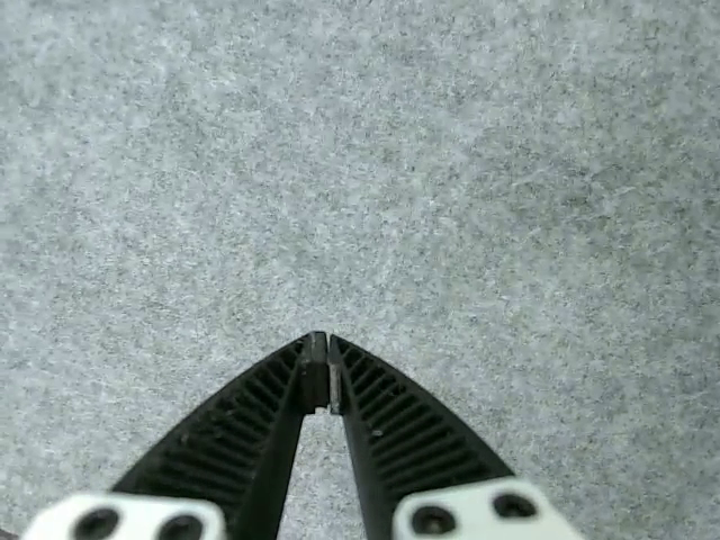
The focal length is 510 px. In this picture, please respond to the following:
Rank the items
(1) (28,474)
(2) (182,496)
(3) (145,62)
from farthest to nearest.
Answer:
1. (1) (28,474)
2. (3) (145,62)
3. (2) (182,496)

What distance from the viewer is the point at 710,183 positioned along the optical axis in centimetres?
22.6

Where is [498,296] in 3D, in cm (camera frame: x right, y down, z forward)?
(7.2, 1.5, 24.4)

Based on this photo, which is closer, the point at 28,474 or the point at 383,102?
the point at 383,102

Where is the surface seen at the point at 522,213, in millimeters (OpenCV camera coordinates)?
(80, -24, 233)

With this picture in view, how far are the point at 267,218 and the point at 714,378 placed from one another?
0.231 m

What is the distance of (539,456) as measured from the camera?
0.867 feet

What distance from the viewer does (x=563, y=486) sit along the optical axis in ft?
0.880

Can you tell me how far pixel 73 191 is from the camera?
0.779 feet

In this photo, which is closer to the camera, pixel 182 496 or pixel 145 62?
pixel 182 496

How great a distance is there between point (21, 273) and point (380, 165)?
0.591 ft

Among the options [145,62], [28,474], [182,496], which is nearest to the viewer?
[182,496]

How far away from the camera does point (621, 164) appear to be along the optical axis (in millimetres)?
226

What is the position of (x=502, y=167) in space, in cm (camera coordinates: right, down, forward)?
(6.9, -4.4, 22.8)

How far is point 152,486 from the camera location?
3.18 inches

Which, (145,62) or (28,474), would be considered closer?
(145,62)

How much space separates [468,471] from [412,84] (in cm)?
17.7

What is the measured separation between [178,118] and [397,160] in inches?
3.90

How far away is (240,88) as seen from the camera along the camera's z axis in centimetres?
22.3

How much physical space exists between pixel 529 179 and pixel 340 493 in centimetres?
18.6

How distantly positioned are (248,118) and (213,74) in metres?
0.023

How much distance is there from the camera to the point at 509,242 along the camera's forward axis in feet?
0.777

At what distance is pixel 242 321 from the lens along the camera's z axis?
0.251m
